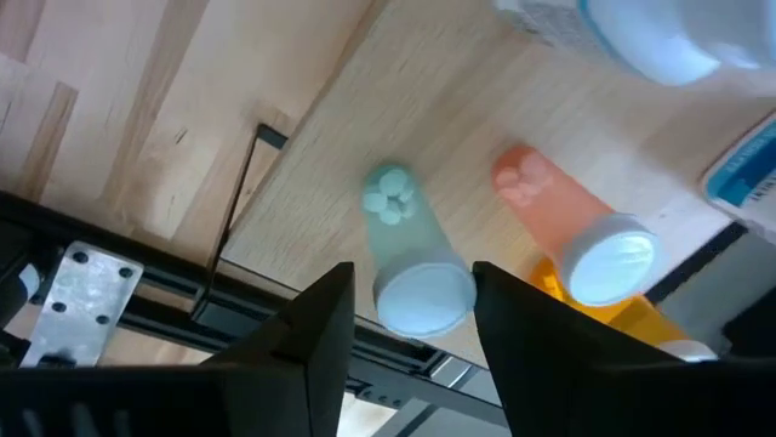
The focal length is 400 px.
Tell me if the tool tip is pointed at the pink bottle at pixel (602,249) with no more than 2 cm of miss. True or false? False.
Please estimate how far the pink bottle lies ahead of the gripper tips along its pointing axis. ~0.6 cm.
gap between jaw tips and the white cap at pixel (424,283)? ~0.9 cm.
